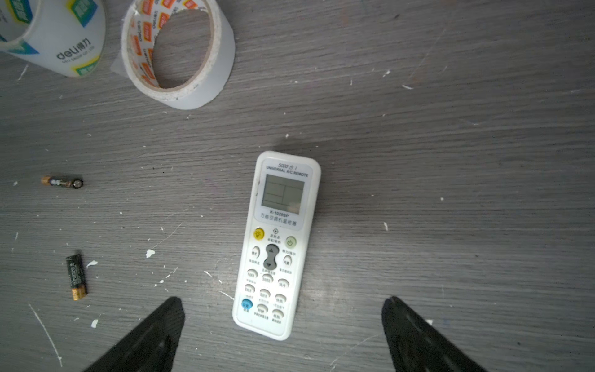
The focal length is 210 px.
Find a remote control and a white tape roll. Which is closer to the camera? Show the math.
Remote control: pixel (286, 181), depth ≈ 15.4 cm
White tape roll: pixel (147, 16), depth ≈ 17.8 cm
Depths: 15.4 < 17.8
Answer: remote control
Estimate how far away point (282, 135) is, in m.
0.175
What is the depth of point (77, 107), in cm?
21.9
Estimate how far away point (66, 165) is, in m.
0.225
